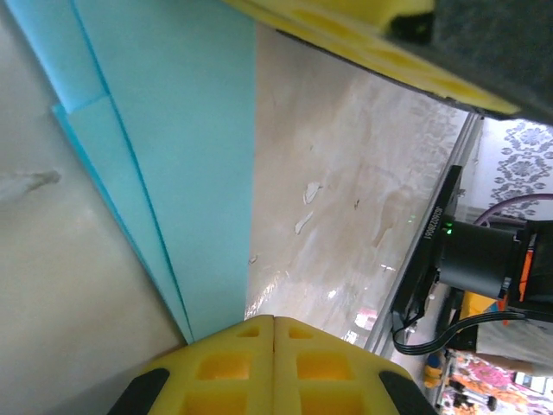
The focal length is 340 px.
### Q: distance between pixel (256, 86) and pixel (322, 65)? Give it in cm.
3.1

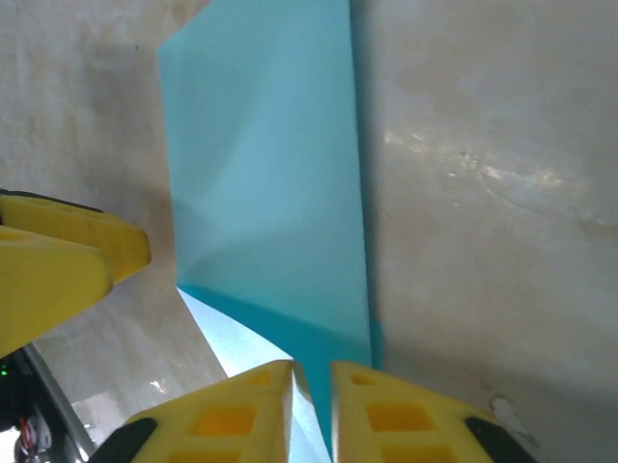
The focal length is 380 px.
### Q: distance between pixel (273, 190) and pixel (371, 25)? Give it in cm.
5.5

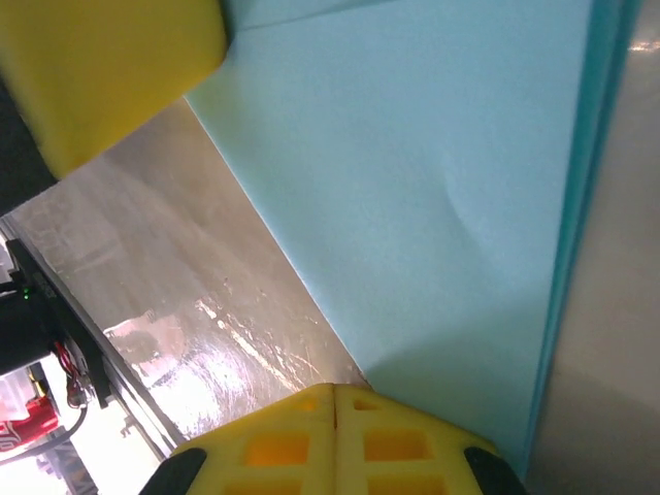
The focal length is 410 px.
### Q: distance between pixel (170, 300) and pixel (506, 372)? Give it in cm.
12.5

